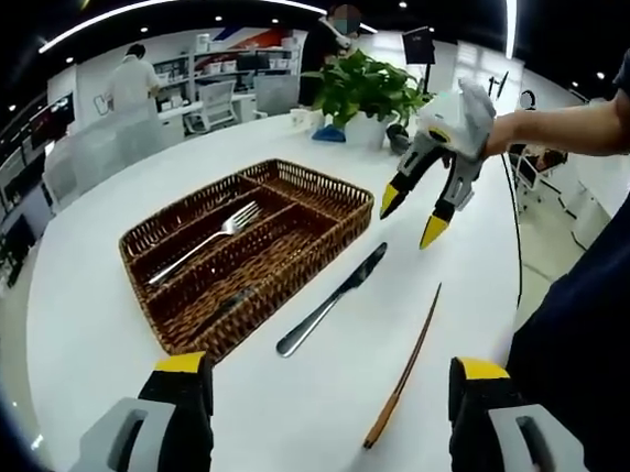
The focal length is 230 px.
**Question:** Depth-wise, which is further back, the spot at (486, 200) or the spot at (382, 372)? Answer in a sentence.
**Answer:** The spot at (486, 200), it's more distant.

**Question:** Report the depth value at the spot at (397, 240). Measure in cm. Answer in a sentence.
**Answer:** That's 35.3 centimetres.

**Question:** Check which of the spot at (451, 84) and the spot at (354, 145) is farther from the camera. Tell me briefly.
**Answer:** the spot at (451, 84)

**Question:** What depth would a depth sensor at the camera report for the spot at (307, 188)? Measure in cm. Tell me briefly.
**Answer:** Close to 45.0 centimetres.

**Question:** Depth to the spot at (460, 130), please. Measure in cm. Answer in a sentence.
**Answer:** I'd say 17.1 centimetres.

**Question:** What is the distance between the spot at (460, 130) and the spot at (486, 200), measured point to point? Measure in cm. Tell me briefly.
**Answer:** About 44.7 centimetres, straight-line.

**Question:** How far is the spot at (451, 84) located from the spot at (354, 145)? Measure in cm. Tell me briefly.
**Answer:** Around 474.4 centimetres, point to point.

